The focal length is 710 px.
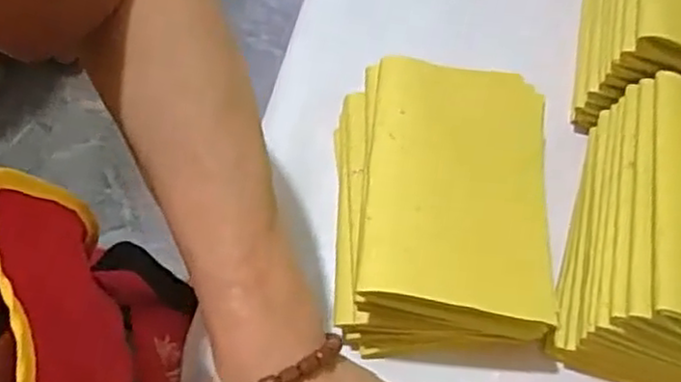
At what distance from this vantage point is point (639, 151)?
41.9 cm

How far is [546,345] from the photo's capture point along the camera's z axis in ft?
1.44

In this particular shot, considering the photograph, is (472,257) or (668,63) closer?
(472,257)

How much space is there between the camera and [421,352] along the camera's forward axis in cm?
43.7

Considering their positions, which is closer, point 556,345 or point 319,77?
point 556,345

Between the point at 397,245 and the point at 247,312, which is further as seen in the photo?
the point at 397,245

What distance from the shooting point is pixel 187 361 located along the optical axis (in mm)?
443

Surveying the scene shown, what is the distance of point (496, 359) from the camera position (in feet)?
1.45

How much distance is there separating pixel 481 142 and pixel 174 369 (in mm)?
232

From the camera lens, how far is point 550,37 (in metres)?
0.60

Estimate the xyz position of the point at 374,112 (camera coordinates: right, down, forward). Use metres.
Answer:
(0.021, -0.048, 0.433)

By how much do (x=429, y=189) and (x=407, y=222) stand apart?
0.03 metres

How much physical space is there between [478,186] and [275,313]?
0.531 feet

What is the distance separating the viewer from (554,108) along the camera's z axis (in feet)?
1.98

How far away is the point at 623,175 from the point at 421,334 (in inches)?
6.06

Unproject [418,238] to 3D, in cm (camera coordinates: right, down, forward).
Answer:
(4.3, 2.6, 38.9)

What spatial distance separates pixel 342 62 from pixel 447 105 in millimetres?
216

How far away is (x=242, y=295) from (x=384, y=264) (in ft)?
0.33

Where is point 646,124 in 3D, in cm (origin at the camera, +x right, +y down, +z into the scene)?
(18.5, -4.0, 42.6)

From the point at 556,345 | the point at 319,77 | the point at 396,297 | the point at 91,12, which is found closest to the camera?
the point at 91,12

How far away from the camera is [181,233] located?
29.9 centimetres

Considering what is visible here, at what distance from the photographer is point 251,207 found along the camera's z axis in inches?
11.83

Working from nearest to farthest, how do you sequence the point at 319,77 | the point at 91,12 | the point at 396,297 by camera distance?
1. the point at 91,12
2. the point at 396,297
3. the point at 319,77
